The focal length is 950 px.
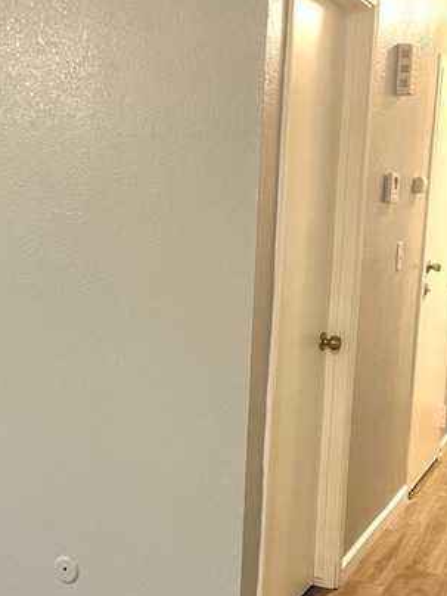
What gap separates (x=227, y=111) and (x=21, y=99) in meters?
0.61

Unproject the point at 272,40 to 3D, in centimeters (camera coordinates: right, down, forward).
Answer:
(12, -63, 240)

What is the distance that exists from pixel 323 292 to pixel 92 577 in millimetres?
1240

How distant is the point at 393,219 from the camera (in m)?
3.73

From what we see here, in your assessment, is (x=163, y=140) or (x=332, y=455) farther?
(x=332, y=455)

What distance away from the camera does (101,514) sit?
2628 mm

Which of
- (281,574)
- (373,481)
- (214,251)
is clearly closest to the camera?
(214,251)

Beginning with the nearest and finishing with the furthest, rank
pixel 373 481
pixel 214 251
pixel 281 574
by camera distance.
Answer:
pixel 214 251, pixel 281 574, pixel 373 481

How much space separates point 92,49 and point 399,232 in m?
1.71

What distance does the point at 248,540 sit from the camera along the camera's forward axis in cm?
254

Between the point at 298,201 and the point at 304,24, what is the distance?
52 cm

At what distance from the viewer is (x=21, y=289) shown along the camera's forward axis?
2.67 m

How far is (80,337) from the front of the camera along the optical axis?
8.56ft

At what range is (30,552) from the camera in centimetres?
273

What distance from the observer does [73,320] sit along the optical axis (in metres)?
2.61

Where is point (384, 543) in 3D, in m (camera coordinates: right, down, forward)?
(0.67, 1.02, 3.91)

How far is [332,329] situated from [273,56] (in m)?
1.17

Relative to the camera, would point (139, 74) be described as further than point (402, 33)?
No

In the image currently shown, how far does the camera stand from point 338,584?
341 cm

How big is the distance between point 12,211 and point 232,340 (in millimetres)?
730

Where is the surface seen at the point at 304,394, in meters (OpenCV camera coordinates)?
(0.27, 0.32, 3.15)

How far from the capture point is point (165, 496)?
2.54 m
